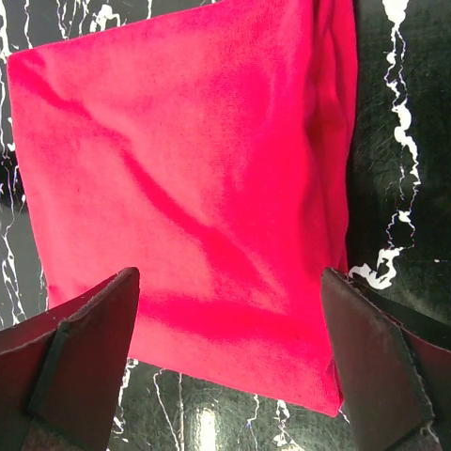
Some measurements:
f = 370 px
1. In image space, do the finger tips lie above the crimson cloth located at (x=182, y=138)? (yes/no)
No.
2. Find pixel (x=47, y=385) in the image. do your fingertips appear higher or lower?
Higher.
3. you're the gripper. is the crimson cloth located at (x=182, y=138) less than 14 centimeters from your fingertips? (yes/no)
Yes.
